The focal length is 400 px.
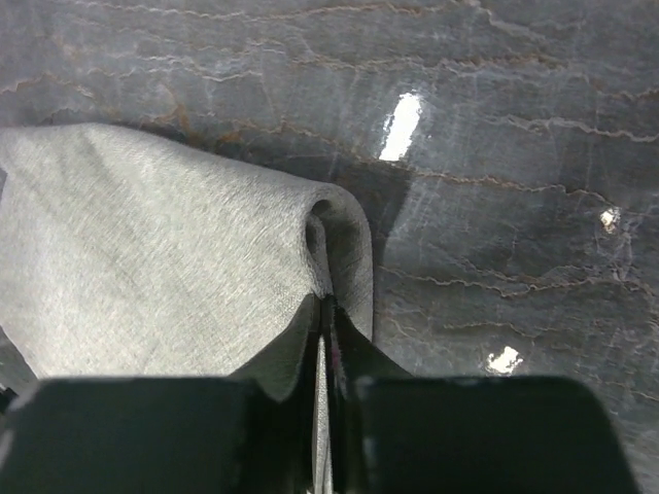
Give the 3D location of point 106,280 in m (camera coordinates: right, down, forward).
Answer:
(-0.129, 0.019, 0.233)

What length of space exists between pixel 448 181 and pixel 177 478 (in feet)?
0.38

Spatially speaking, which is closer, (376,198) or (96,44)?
(376,198)

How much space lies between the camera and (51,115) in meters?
0.22

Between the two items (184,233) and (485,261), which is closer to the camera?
(485,261)

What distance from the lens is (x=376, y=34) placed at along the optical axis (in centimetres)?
12.5

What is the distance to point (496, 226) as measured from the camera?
124 mm

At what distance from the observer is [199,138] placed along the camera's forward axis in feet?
0.56

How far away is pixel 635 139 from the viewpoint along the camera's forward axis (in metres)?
0.10

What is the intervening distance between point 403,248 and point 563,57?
0.07m

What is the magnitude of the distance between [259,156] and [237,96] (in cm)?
2.5

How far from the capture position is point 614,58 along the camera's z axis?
0.325ft

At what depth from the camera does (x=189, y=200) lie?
6.83 inches

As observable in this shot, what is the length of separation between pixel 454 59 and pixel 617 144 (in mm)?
49

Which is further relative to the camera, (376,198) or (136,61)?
(136,61)

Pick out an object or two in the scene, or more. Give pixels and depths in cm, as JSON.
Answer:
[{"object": "napkin", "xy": [154, 236], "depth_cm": 19.8}, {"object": "cloth", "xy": [278, 270], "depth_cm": 15.8}]

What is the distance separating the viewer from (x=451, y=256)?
13.4 centimetres

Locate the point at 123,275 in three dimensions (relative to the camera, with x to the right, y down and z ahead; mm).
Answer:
(-114, 15, 223)
